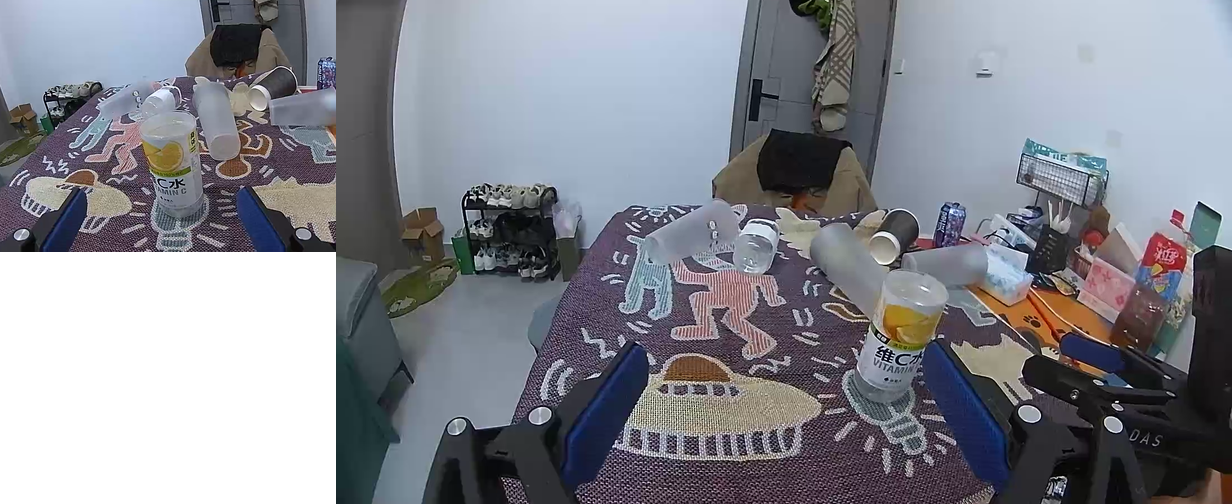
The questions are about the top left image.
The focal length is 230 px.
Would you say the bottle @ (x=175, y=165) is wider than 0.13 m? No.
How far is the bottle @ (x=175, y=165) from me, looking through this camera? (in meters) 0.237 m.
